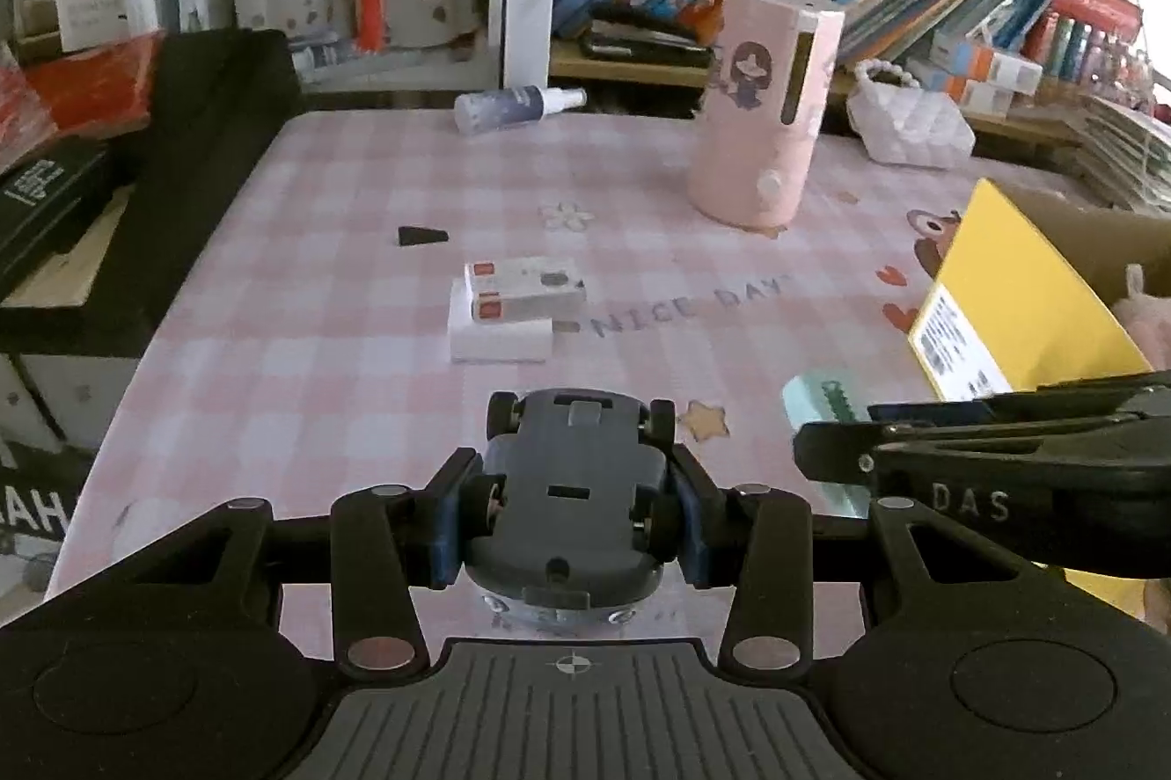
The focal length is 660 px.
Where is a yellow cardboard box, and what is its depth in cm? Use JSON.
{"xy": [1015, 312], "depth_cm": 27.4}
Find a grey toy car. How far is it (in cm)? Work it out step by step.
Pixel: (581, 459)
Edge pixels: (492, 500), (650, 516)
Apparent span = √((650 − 492)² + (516 − 500)²) = 159 px
Actual span ≈ 3.0 cm
Distance from the camera = focal length × actual span ÷ apparent span = 660 × 3.0 ÷ 159 = 12.5 cm
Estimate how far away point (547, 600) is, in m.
0.109
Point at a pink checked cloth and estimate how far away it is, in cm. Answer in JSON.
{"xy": [297, 376], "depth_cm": 30.9}
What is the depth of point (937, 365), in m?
0.340
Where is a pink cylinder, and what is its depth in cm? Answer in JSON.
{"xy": [766, 94], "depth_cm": 39.4}
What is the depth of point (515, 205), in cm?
45.2
